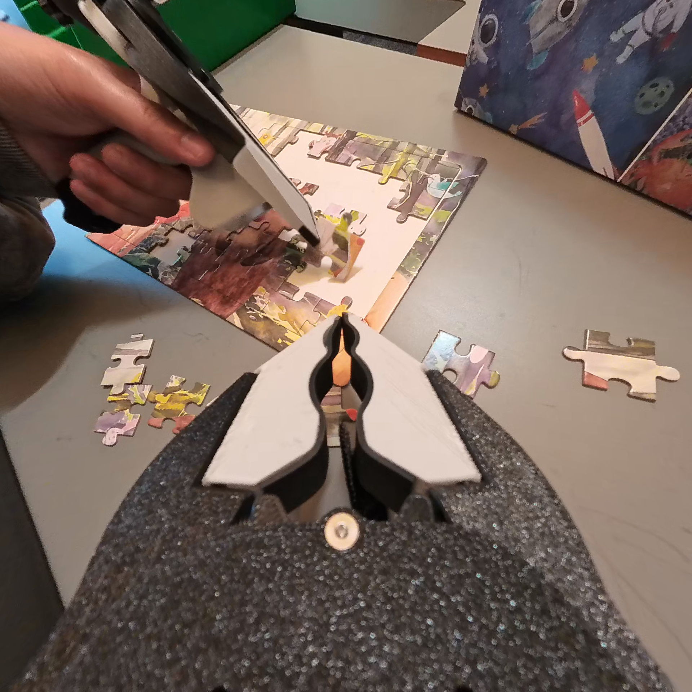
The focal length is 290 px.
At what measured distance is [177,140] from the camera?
154 mm

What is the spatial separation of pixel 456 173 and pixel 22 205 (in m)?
0.322

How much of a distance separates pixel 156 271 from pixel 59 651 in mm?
257

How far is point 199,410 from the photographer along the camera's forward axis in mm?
188

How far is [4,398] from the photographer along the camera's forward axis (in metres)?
0.217

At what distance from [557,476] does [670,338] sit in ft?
0.326

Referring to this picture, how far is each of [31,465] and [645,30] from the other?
44.9cm

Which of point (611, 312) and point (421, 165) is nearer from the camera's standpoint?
point (611, 312)

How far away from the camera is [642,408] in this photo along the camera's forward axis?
0.478 feet

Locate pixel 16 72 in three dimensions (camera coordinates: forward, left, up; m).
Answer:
(0.142, 0.162, 0.134)

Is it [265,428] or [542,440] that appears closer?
[265,428]

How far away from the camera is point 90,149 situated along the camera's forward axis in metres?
0.178

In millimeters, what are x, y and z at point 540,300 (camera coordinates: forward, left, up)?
(178, -119, 28)

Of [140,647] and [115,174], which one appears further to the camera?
[115,174]

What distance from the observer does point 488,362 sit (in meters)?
0.168

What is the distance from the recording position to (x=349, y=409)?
0.170 m

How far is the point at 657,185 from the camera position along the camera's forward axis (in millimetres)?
185

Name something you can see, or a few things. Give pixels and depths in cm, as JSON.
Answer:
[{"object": "jigsaw puzzle board", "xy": [389, 194], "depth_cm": 23.5}, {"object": "box", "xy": [584, 86], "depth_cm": 19.0}, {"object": "grey table", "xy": [524, 299], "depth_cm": 18.0}]
